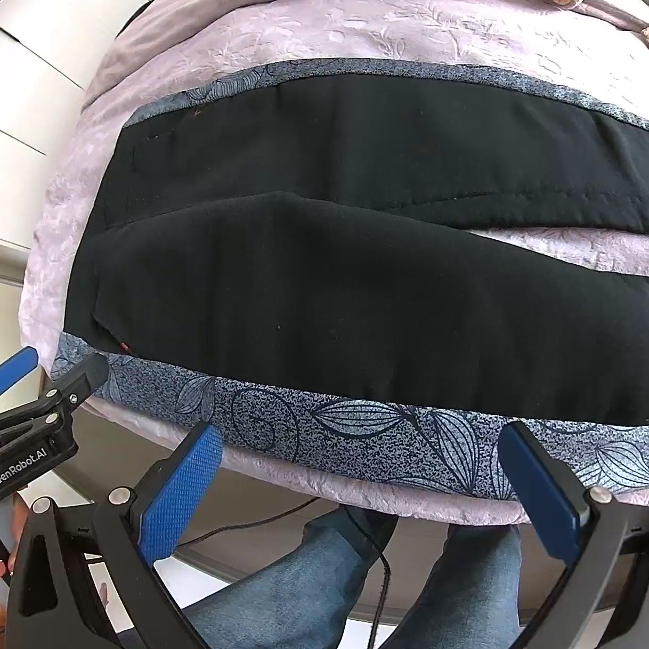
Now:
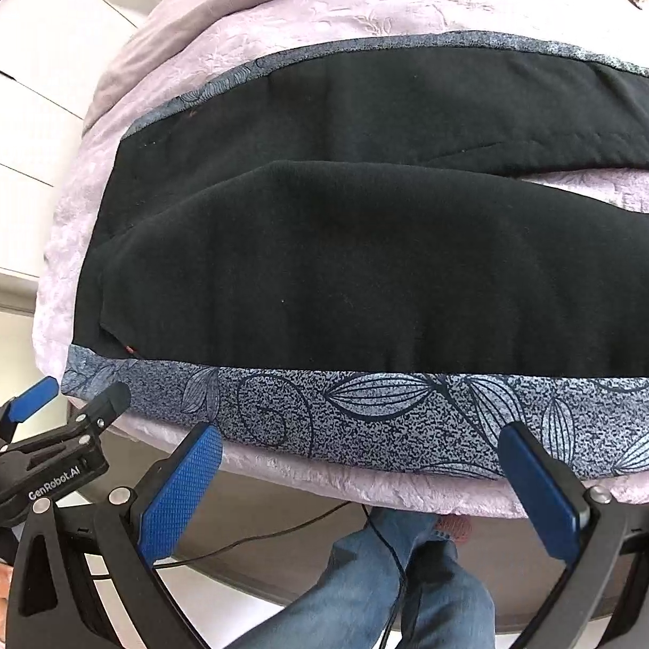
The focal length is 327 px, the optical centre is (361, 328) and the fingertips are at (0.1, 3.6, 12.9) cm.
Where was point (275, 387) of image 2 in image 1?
[268, 402]
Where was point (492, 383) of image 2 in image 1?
[453, 417]
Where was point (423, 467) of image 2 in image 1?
[390, 478]
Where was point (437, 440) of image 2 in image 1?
[403, 458]
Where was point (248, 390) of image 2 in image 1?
[242, 401]
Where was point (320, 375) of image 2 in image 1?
[308, 396]
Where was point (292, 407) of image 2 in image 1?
[282, 420]
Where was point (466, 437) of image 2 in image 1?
[427, 458]
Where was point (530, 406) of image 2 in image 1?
[484, 438]
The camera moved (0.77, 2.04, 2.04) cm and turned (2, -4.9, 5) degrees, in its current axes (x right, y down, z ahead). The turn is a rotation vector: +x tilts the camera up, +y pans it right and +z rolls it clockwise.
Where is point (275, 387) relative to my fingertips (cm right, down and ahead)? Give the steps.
Match in image 1: (268, 402)
Lens distortion: small
Corrected for the turn = (268, 402) rotated by (-2, 4.9, -5) degrees = (304, 419)
Shift in y = 419 − 387 = 32 px
Pixels from centre = 419 − 328 = 91 px
Depth = (focal length × move down − pixels from centre × move ahead) ÷ shift = (327 × 2.04 − 91 × 2.04) ÷ 32 = (667.08 − 185.64) ÷ 32 = 481.44 ÷ 32 = 15.0 cm
Right of the camera ≈ -4.1 cm
Down from the camera ≈ 2.8 cm
Offset = (right, down, depth) − fingertips = (-4.1, 2.8, 15.0) − (0.1, 3.6, 12.9) = (-4.2, -0.8, 2.1) cm
Between the fingers? no
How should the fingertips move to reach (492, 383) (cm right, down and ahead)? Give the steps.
Match in image 1: (453, 417)
Lens distortion: small
Corrected for the turn = (453, 417) rotated by (-2, 4.9, -5) degrees = (493, 422)
Shift in y = 422 − 383 = 39 px
Pixels from centre = 422 − 328 = 94 px
Depth = (focal length × move down − pixels from centre × move ahead) ÷ shift = (327 × 2.04 − 94 × 2.04) ÷ 39 = (667.08 − 191.76) ÷ 39 = 475.32 ÷ 39 = 12.2 cm
Right of the camera ≈ 5.2 cm
Down from the camera ≈ 2.2 cm
Offset = (right, down, depth) − fingertips = (5.2, 2.2, 12.2) − (0.1, 3.6, 12.9) = (5.1, -1.4, -0.7) cm
Between the fingers? no
